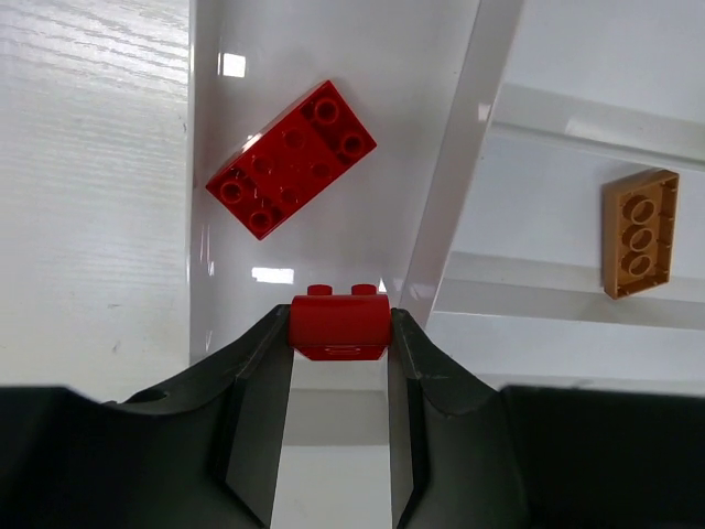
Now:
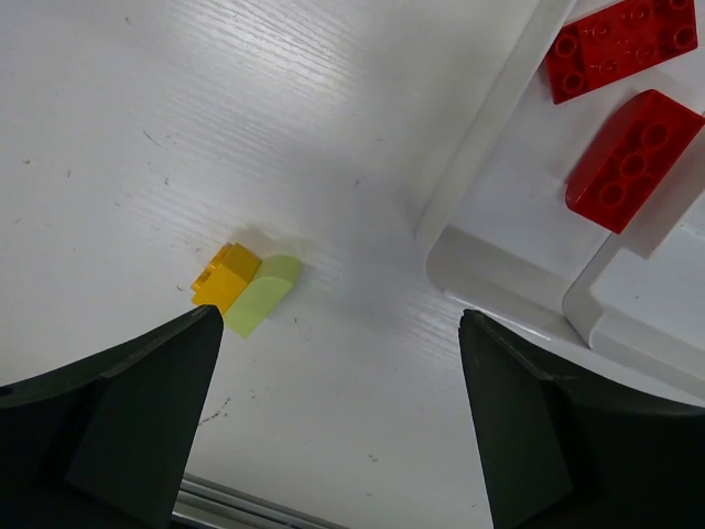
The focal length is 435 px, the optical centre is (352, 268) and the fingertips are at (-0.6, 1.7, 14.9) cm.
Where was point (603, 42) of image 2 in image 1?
[268, 174]
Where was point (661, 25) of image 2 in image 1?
[324, 140]
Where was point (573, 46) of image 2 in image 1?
[239, 191]
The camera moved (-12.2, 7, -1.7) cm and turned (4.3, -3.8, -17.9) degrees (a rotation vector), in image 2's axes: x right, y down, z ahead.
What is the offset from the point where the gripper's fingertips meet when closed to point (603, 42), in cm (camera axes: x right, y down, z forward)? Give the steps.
Match in image 1: (268, 174)
Lens distortion: small
Corrected for the turn = (268, 174) rotated by (-4.3, 3.8, 17.9) degrees = (325, 192)
Parallax in x = 325 - 603 = -278 px
Pixels from centre = 325 - 352 = -27 px
Depth = (focal length × move right - pixels from centre × move ahead) / parallax = (435 × (-12.2) - (-27) × (-1.7)) / (-278) = (-5307 - 45.9) / (-278) = -5352.9 / (-278) = 19.3 cm
Right of the camera ≈ 11.3 cm
Down from the camera ≈ -10.2 cm
Offset = (right, down, depth) - fingertips = (11.3, -10.2, 19.3) - (-0.6, 1.7, 14.9) = (11.9, -11.9, 4.4) cm
Would closing now pinch that exact spot? no
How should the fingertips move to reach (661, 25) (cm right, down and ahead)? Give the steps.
Match in image 1: (324, 140)
Lens distortion: small
Corrected for the turn = (324, 140) rotated by (-4.3, 3.8, 17.9) degrees = (388, 176)
Parallax in x = 388 - 661 = -273 px
Pixels from centre = 388 - 352 = 36 px
Depth = (focal length × move right - pixels from centre × move ahead) / parallax = (435 × (-12.2) - 36 × (-1.7)) / (-273) = (-5307 - (-61.2)) / (-273) = -5245.8 / (-273) = 19.2 cm
Right of the camera ≈ 13.8 cm
Down from the camera ≈ -10.9 cm
Offset = (right, down, depth) - fingertips = (13.8, -10.9, 19.2) - (-0.6, 1.7, 14.9) = (14.4, -12.6, 4.3) cm
Would closing now pinch that exact spot? no
